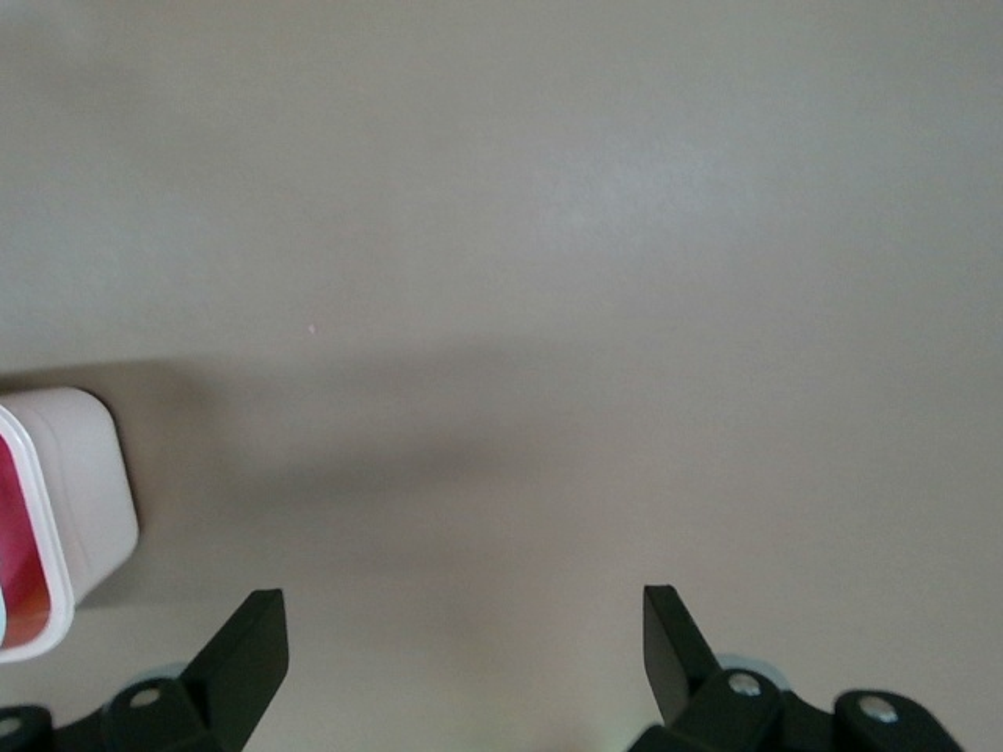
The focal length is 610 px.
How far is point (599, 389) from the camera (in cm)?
59.2
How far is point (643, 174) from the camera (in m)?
0.551
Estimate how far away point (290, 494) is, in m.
0.633
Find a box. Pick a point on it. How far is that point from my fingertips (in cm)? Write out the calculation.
Where the fingertips would meet: pixel (465, 599), depth ≈ 16.4 cm
Box: pixel (65, 500), depth ≈ 52.1 cm
Forward = object depth - fingertip depth = 52.1 - 16.4 = 35.7 cm
Right of the fingertips ≈ -37.1 cm
Down from the fingertips ≈ 4.6 cm
Total distance = √(forward² + right² + down²) = √(35.7² + (-37.1)² + 4.6²) = 51.7 cm
